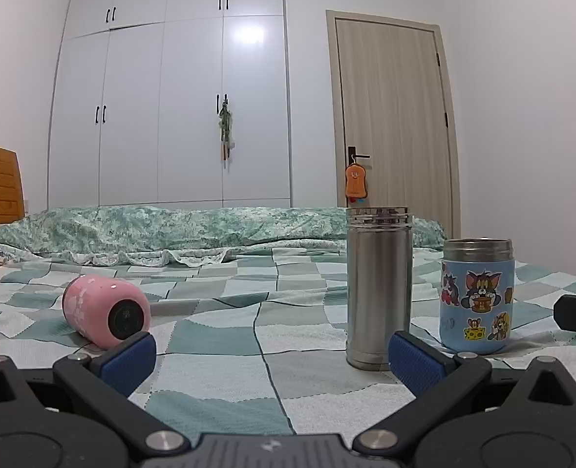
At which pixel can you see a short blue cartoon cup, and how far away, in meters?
(477,295), 0.316 meters

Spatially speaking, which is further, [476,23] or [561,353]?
[476,23]

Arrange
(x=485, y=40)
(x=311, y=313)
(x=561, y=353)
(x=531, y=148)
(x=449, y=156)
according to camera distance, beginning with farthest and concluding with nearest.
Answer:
(x=449, y=156), (x=485, y=40), (x=531, y=148), (x=311, y=313), (x=561, y=353)

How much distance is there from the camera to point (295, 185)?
2.350 meters

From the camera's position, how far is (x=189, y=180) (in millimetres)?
2285

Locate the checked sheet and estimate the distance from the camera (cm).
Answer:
(225,334), 42.6 cm

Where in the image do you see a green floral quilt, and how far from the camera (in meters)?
(195,227), 1.197 meters

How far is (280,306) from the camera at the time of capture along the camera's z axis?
1.843 feet

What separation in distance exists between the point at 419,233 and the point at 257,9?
6.711 ft

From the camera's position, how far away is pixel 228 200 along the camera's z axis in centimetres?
231.3

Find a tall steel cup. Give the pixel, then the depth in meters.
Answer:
(378, 286), 0.311 meters

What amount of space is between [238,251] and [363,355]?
0.790 meters

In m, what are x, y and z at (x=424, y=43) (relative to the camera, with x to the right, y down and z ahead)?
(1.065, -1.473, 2.410)

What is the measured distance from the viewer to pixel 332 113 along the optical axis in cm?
235.8

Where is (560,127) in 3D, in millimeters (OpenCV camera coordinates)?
(1394, -549, 1428)

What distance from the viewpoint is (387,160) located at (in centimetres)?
240.5

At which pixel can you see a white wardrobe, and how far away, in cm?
(177, 103), 225.7 cm

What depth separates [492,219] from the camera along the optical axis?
6.908 feet

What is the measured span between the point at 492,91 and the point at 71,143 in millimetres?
2864

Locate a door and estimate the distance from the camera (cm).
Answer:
[396, 115], 240.3 cm

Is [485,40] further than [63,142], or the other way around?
[63,142]

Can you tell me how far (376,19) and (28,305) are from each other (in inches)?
109.56

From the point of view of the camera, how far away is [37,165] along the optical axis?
6.693 feet
